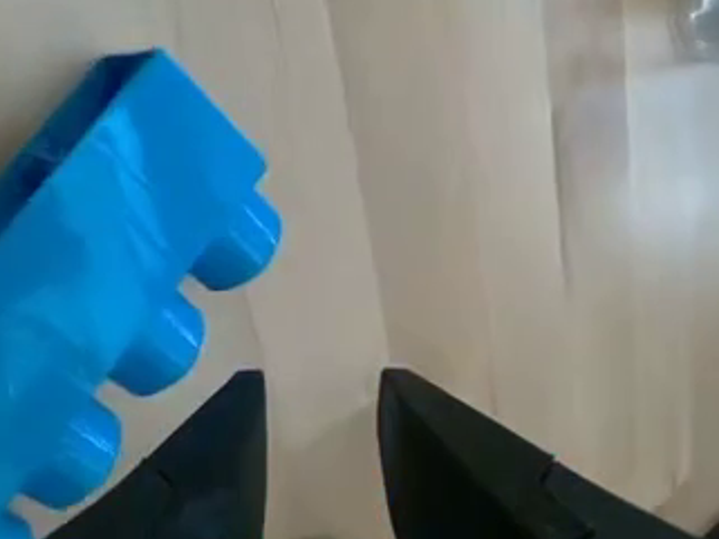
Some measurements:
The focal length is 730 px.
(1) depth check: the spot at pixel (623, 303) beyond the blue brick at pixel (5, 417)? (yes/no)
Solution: yes
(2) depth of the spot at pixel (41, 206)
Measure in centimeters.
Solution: 14.1 centimeters
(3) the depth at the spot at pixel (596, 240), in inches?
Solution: 12.8 inches
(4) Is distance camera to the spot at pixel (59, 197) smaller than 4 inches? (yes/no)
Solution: no
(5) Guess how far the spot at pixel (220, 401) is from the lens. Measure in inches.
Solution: 3.4 inches
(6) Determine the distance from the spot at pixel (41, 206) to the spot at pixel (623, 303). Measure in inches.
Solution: 10.9 inches
